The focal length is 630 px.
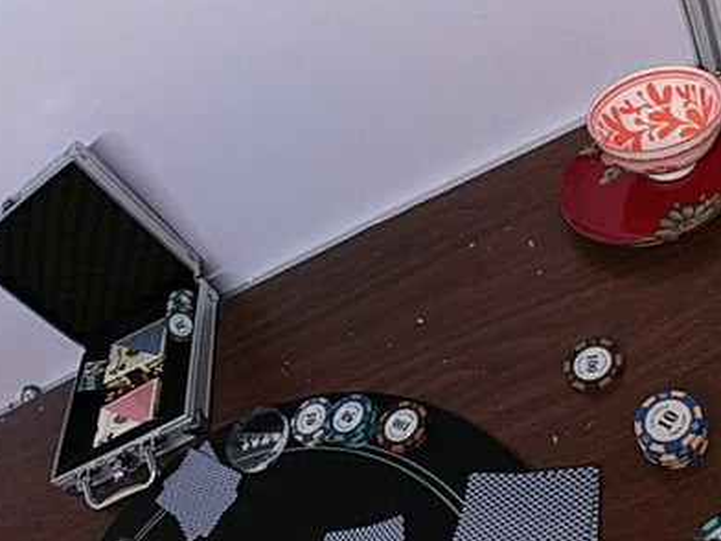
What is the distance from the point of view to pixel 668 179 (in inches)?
18.11

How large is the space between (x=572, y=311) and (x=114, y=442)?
0.436m

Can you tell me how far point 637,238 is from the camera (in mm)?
433

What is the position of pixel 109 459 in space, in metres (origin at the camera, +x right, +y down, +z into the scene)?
(-0.248, 0.184, 0.562)

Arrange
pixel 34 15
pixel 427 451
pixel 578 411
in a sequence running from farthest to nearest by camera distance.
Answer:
pixel 34 15, pixel 427 451, pixel 578 411

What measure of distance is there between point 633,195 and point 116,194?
1.629 feet

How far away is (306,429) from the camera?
48.3cm

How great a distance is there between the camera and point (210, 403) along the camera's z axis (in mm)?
590

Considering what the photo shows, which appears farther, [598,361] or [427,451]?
[427,451]

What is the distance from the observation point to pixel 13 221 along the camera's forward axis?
603 mm

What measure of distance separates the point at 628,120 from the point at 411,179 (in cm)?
24.2

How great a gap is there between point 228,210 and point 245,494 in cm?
31.7

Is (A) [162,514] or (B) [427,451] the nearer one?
(B) [427,451]

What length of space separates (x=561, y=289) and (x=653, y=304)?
7.7cm

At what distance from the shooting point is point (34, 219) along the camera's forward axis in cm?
60.8

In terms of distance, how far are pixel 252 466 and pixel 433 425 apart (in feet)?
0.523

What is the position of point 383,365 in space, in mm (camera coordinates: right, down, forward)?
(18, 77, 505)

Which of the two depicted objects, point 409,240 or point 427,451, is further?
point 409,240

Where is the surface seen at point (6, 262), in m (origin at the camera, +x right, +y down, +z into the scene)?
(-0.405, -0.007, 0.637)

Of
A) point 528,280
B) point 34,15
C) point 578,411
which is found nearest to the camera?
point 578,411

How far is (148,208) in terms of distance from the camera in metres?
0.654

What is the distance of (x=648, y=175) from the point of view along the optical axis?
45.6 centimetres

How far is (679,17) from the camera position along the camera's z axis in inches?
21.00
